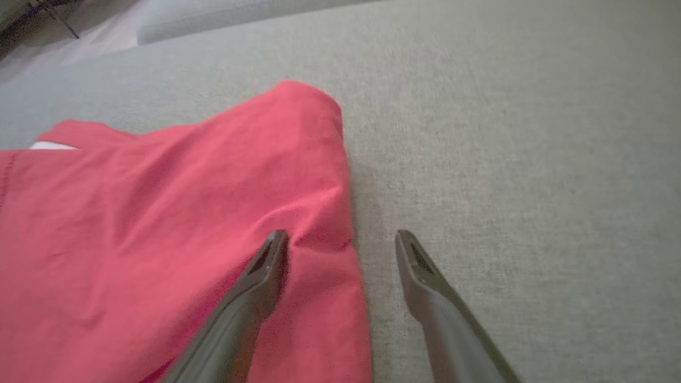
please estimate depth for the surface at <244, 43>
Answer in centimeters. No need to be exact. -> 25
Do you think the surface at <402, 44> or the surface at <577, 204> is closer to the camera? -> surface at <577, 204>
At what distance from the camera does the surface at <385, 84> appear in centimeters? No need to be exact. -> 19
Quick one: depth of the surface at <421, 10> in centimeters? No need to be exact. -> 25
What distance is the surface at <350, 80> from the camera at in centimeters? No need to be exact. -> 19
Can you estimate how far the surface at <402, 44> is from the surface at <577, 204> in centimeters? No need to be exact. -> 16
